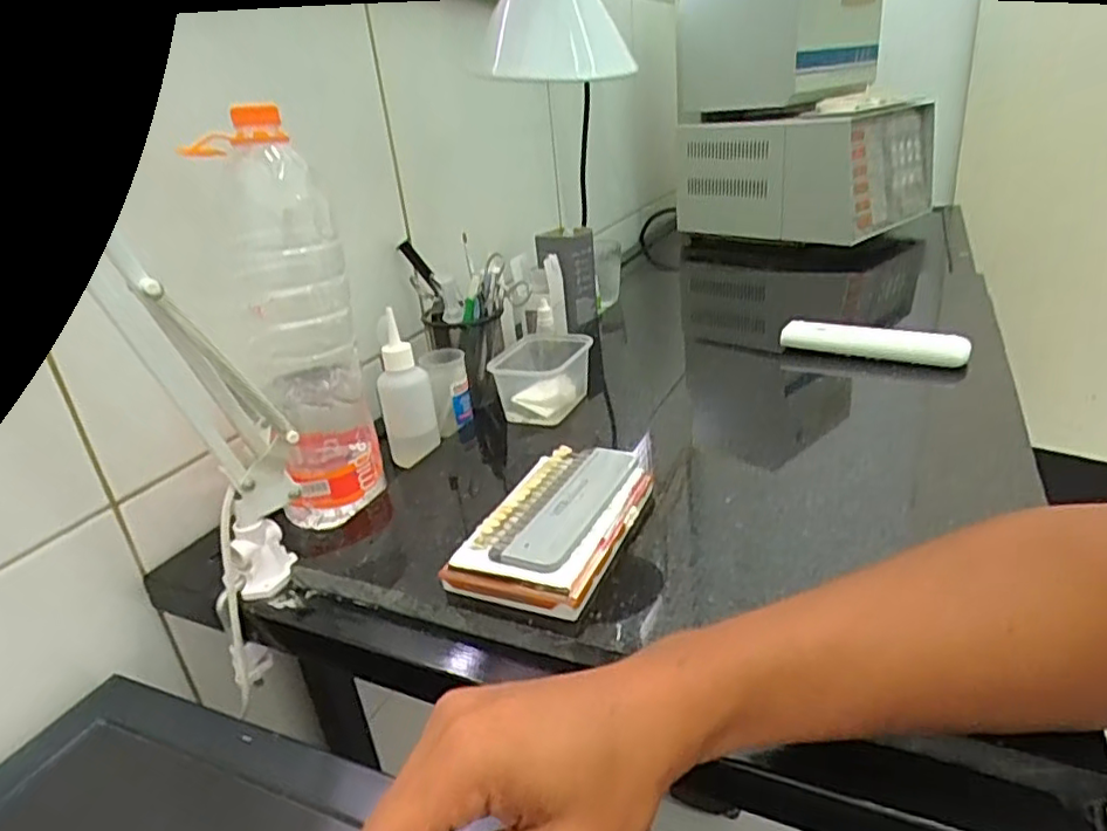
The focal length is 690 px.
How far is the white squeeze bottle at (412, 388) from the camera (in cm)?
62.6
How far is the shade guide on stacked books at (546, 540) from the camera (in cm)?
48.1
